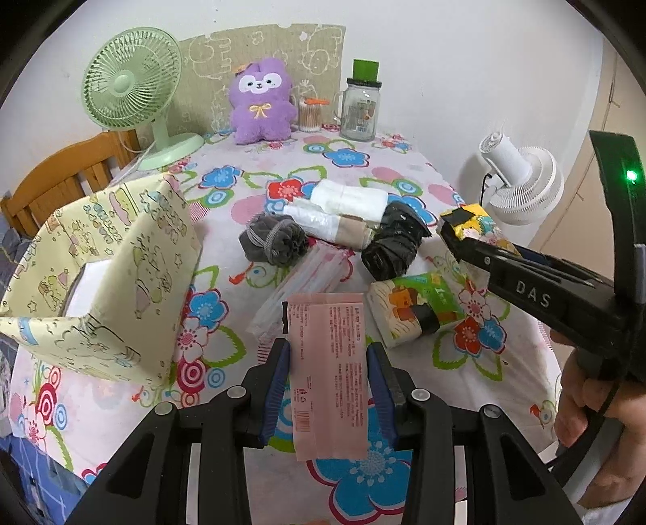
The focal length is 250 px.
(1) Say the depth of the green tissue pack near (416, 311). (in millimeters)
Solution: I'd estimate 184 millimeters.
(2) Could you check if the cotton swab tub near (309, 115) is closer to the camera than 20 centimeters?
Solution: no
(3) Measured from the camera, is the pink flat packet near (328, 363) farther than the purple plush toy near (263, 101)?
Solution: no
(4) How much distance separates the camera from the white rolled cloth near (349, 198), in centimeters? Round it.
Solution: I'd estimate 27 centimeters.
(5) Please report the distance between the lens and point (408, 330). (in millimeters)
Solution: About 174 millimeters from the camera.
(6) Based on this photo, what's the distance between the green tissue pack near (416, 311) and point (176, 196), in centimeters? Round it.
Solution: ~22 centimeters
